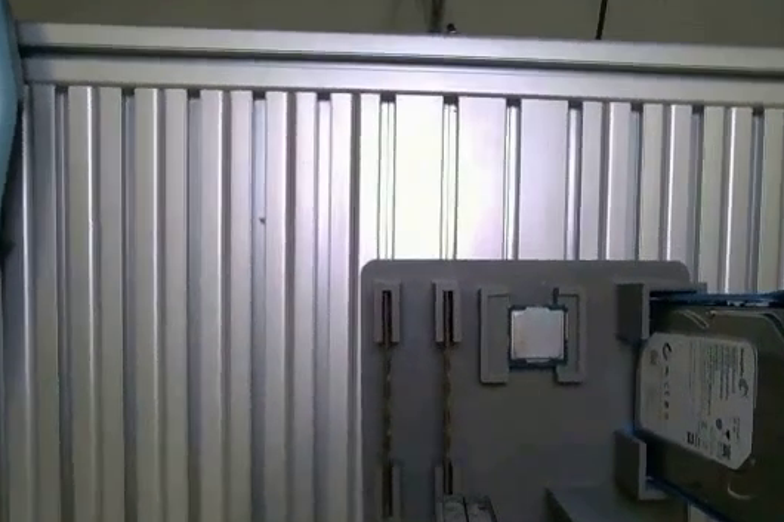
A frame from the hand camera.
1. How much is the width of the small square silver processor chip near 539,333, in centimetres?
About 3.3 cm
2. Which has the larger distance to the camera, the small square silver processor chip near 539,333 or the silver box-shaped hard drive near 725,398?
The small square silver processor chip
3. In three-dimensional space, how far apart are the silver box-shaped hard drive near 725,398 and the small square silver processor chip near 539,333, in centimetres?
About 11.3 cm
